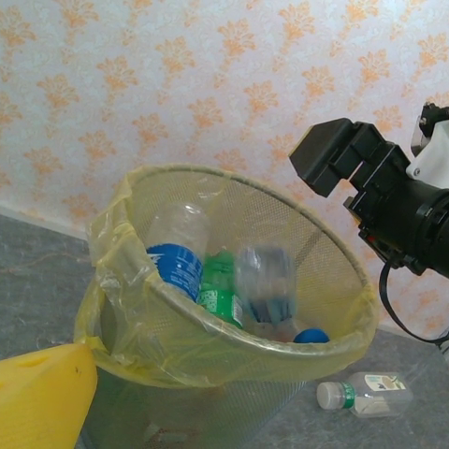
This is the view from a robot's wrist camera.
**Need depth of the stray bottle seen at 372,395 from the camera.**
595 millimeters

**To grasp the stray bottle seen at 372,395, what opening width is needed?**
71 millimeters

**How wide is the white cap where the fingers would close on it?**
43 millimeters

**What's the camera's distance to the blue label?**
329 millimeters

**How far off is the green bottle seen at 219,299 from whoever took this picture?**
367 millimeters

